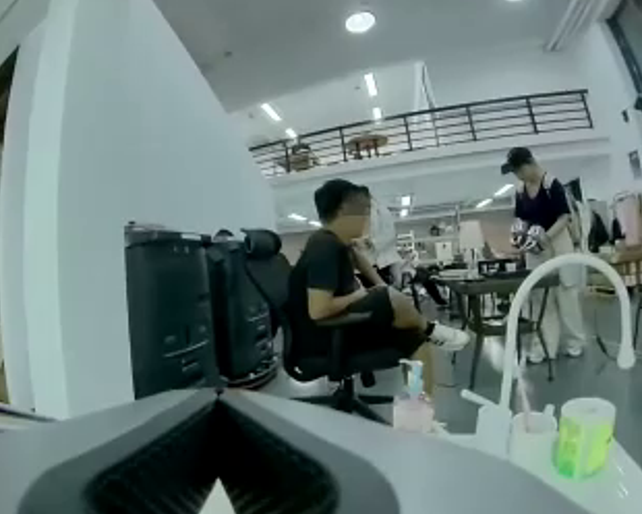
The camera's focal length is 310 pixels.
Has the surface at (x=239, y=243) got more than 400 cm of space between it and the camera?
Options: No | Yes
No

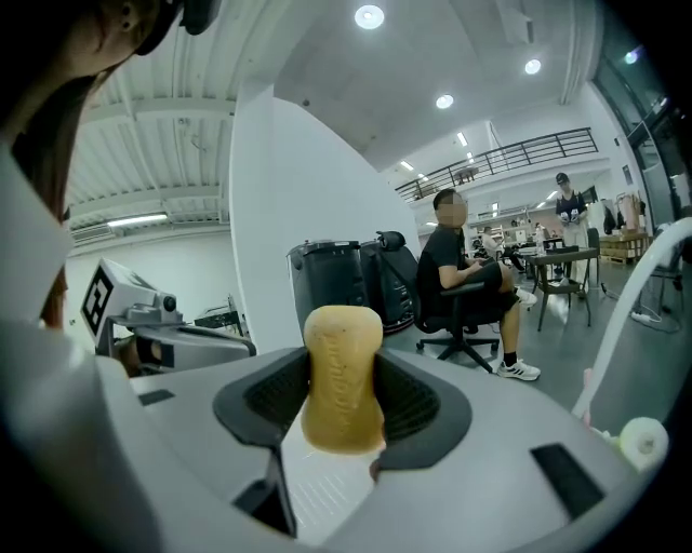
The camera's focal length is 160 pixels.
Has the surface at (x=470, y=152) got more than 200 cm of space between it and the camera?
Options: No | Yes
Yes

